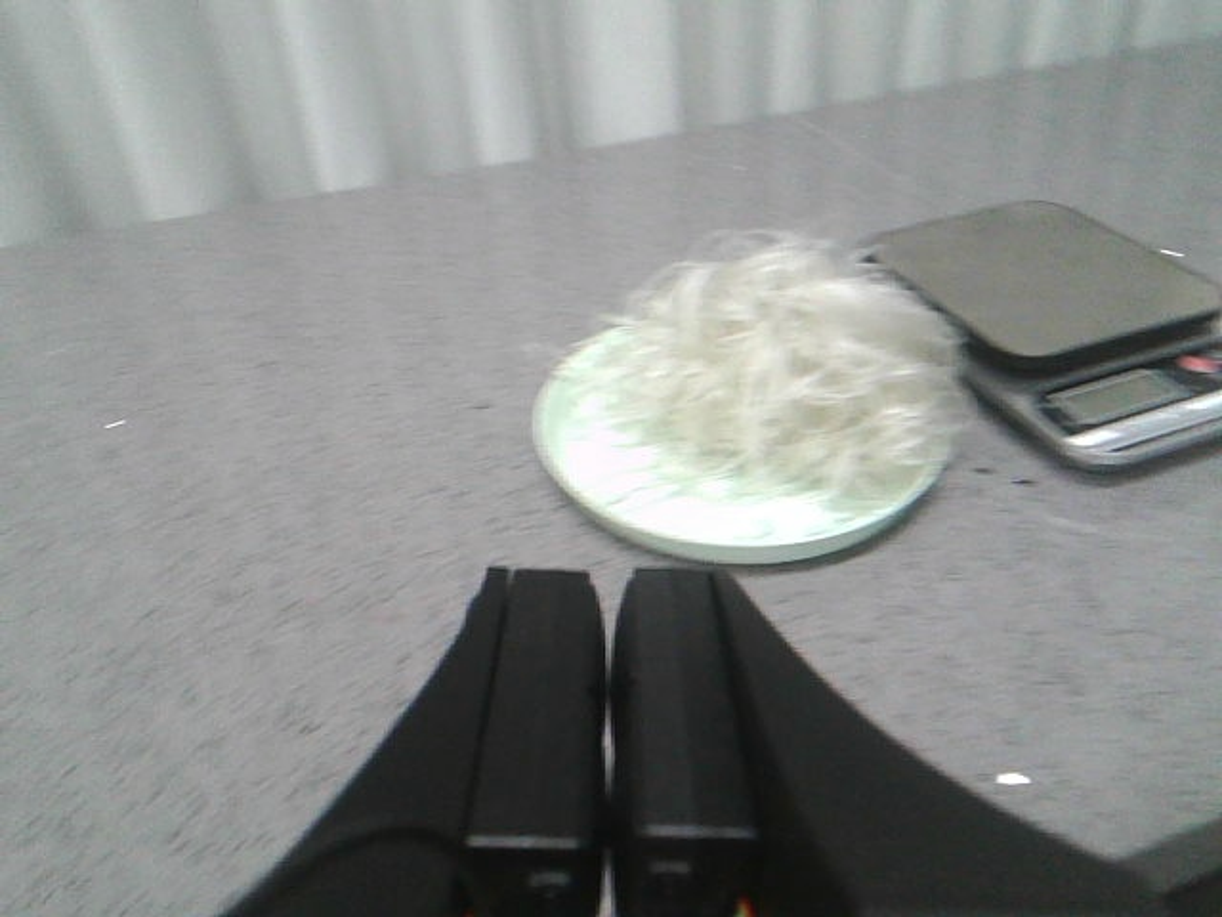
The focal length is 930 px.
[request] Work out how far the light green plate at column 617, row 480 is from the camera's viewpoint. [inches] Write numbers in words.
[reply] sixteen inches
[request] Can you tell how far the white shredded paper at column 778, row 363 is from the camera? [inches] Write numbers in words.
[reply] fifteen inches
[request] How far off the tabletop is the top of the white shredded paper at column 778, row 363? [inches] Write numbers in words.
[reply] four inches
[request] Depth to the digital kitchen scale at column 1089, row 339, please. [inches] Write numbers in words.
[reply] seventeen inches
